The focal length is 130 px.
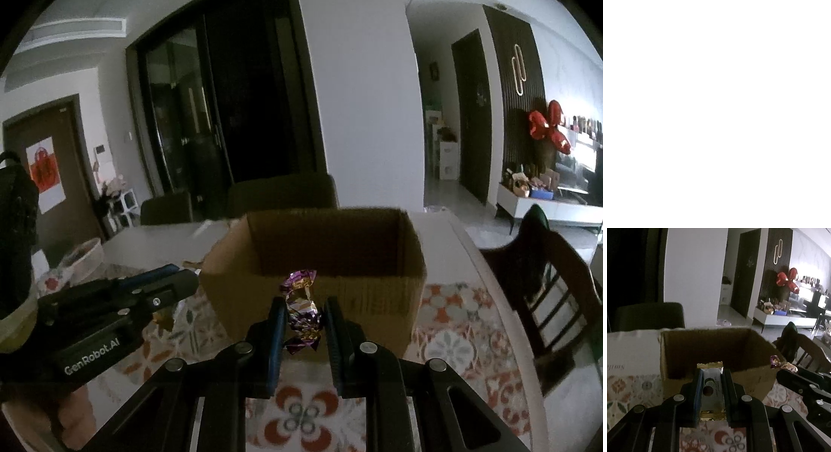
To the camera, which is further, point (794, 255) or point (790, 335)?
point (794, 255)

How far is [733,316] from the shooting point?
2.99m

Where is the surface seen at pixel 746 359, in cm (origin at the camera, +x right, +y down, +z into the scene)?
(8.0, 5.6, 37.4)

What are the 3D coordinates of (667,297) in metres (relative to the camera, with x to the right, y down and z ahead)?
(-0.503, -0.422, 1.206)

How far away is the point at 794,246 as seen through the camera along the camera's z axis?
6.578 ft

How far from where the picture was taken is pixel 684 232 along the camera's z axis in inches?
35.71

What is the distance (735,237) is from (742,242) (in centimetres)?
44.1

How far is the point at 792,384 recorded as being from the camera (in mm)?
119

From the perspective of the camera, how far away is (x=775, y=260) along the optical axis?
2.06 m

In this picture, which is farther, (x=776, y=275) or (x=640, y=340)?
(x=776, y=275)

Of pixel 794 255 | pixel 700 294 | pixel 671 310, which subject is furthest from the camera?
pixel 794 255

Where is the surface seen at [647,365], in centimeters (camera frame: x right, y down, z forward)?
(-22.5, 8.2, 37.5)

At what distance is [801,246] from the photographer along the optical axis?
2.04 m

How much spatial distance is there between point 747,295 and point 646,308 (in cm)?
259.2

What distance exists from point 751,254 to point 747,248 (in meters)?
0.25

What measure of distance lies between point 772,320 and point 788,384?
2.38m

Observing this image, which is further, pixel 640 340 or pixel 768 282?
pixel 768 282

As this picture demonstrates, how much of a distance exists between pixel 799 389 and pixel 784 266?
9.445 feet

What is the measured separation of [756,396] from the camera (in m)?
0.27

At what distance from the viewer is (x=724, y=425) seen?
0.836 feet

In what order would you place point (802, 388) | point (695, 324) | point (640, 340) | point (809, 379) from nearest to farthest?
point (802, 388) → point (809, 379) → point (640, 340) → point (695, 324)

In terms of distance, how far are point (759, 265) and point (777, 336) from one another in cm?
143.2

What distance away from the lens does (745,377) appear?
0.21 meters
